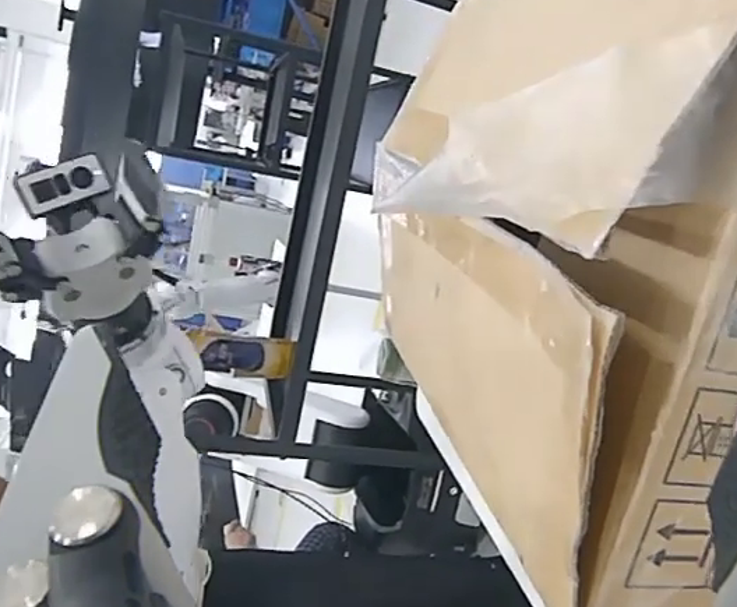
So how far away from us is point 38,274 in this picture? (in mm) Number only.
486
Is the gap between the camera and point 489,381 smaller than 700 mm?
Yep.
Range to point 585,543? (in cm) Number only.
22.2
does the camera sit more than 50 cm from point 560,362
Nope.
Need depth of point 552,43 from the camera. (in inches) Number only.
11.3
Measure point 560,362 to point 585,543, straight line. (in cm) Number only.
6.2
